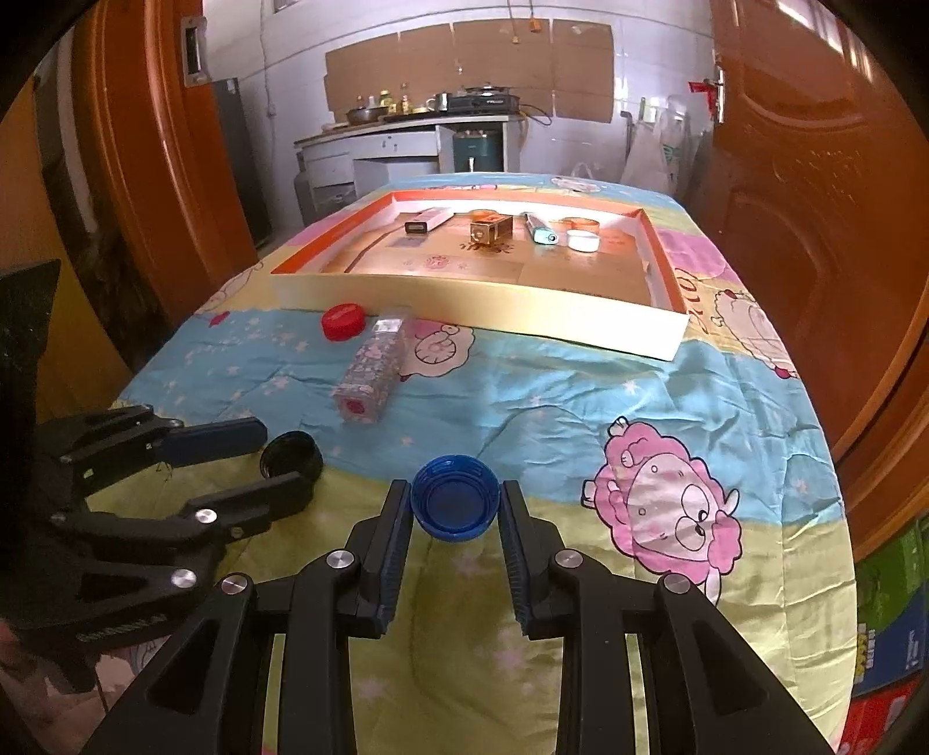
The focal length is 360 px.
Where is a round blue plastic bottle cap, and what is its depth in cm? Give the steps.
Pixel: (453, 493)
Edge pixels: (455, 455), (455, 541)
Size in the image = 541 - 455 = 86 px
Physical size ≈ 2.9 cm
Distance = focal length * physical size / size in the image = 360 * 2.9 / 86 = 12.1 cm
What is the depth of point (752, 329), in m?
0.212
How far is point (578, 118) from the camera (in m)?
1.459
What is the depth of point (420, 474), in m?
0.121
